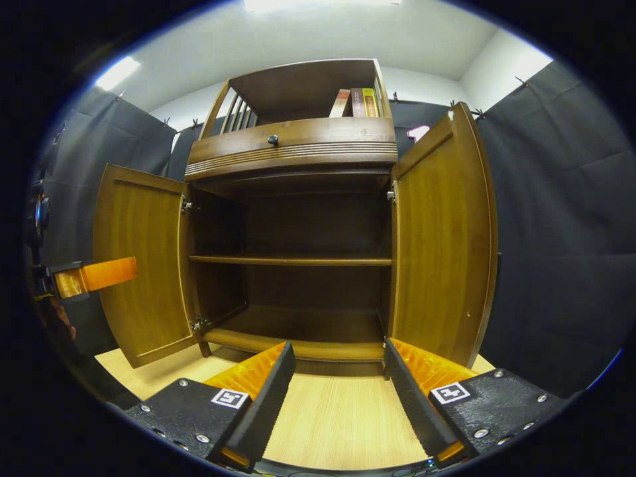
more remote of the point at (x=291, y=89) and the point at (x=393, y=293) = point at (x=291, y=89)
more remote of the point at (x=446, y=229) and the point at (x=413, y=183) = point at (x=413, y=183)
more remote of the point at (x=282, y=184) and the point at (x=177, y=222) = point at (x=282, y=184)
